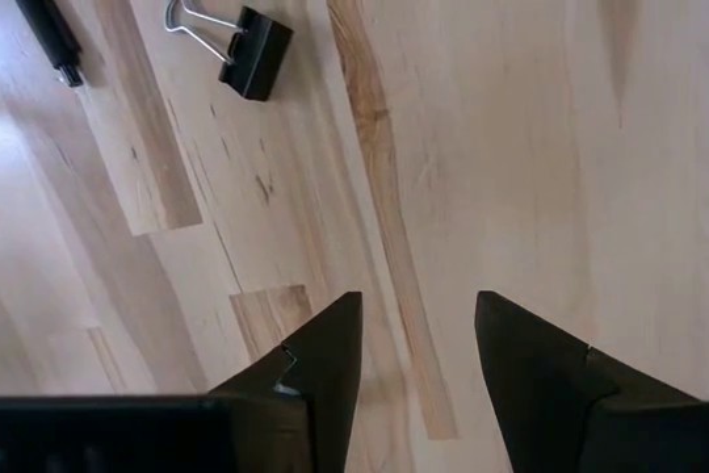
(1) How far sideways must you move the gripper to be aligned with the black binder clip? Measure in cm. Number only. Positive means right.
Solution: -6.2
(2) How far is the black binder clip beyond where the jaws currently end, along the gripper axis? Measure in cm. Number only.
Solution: 9.2
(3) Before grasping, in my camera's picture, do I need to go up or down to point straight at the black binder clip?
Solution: up
